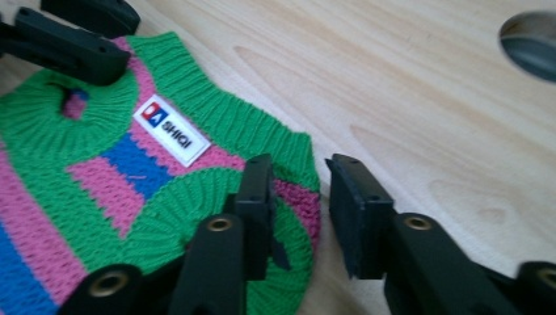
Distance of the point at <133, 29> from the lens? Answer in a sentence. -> It's 149 mm away.
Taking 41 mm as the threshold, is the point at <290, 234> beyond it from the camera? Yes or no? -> Yes
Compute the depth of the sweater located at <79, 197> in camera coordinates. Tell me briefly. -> About 95 mm from the camera.
